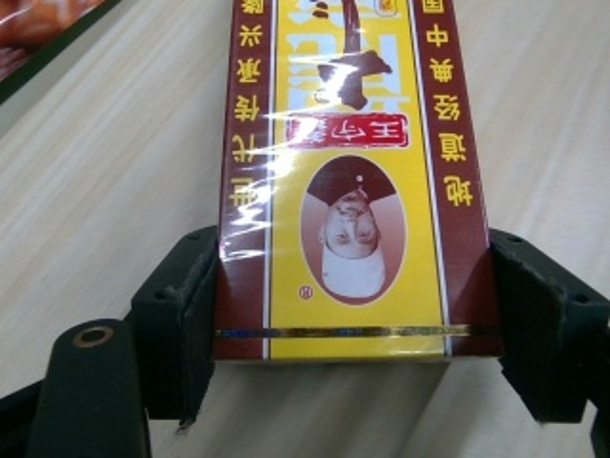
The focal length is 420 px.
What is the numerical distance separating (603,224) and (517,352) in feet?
0.226

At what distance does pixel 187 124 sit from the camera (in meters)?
0.128

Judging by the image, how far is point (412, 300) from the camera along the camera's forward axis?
3.07 inches

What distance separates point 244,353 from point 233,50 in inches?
2.76

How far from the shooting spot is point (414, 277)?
0.261 ft

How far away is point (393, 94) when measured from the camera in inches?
3.70

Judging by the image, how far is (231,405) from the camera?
4.14 inches

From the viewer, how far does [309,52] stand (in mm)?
99

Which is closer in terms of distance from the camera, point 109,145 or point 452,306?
point 452,306

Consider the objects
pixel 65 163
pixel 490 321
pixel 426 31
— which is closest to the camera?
pixel 490 321

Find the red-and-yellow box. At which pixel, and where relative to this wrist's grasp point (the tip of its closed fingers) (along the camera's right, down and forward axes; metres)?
(351,182), offset (-0.002, -0.017, -0.027)

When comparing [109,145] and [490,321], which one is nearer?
[490,321]

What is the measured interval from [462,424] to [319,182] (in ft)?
0.235

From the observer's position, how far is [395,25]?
0.101 meters

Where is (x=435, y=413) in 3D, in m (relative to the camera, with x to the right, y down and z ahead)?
(0.033, 0.047, 0.104)

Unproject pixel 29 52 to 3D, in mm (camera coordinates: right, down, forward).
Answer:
(-83, -53, 125)

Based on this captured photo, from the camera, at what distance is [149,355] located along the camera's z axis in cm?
6.6

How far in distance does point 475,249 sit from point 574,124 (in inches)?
3.07
